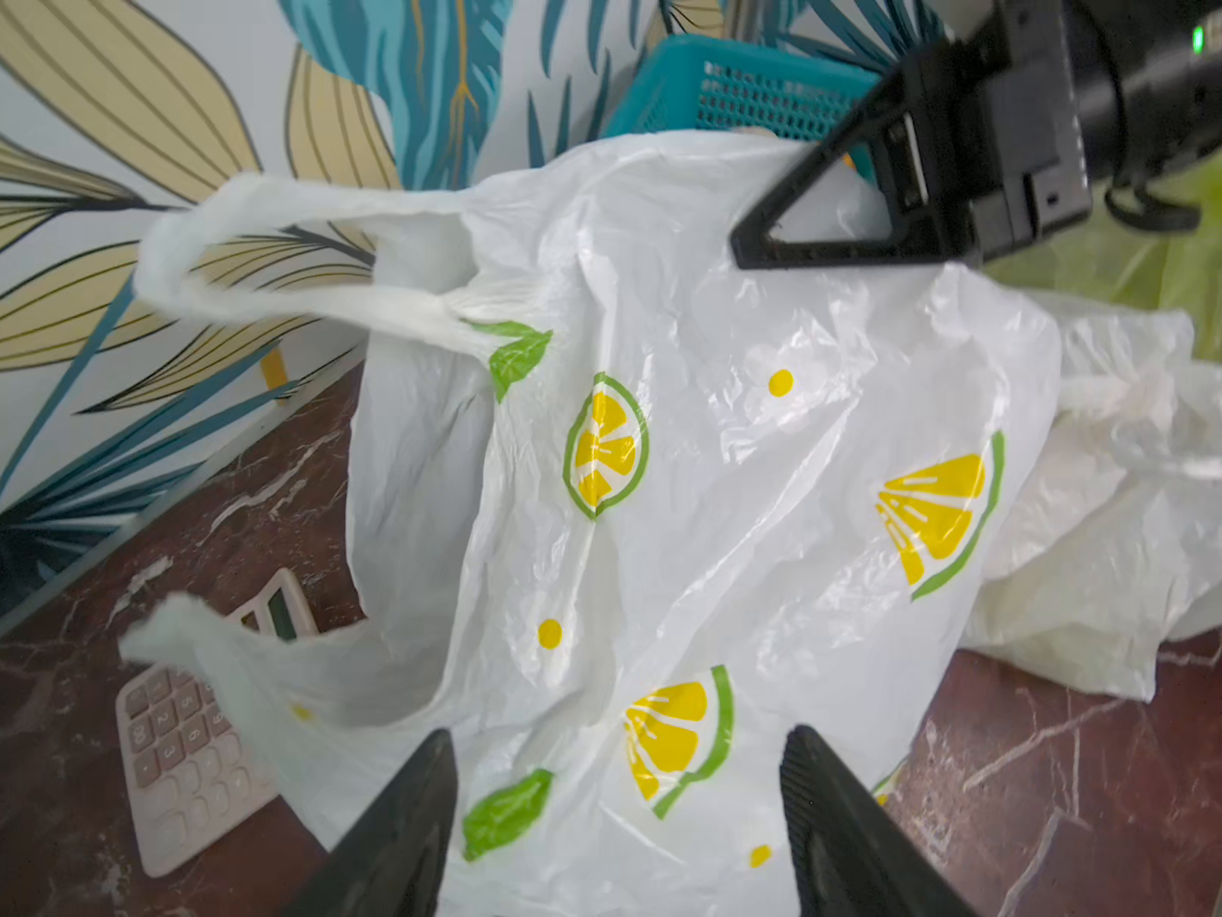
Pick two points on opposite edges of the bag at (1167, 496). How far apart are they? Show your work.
Physical span ≈ 19.4 cm
Edges: (1126, 696), (1195, 360)
Span in the image = √((1195 − 1126)² + (696 − 360)²) = 343 px
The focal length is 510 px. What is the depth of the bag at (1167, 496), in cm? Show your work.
Depth = focal length × physical span / span in the image = 510 × 19.4 / 343 = 28.8 cm
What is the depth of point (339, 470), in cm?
43.6
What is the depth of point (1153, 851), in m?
0.32
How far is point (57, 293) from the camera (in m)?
0.32
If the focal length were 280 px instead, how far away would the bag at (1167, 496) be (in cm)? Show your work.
Depth = focal length × physical span / span in the image = 280 × 19.4 / 343 = 15.8 cm
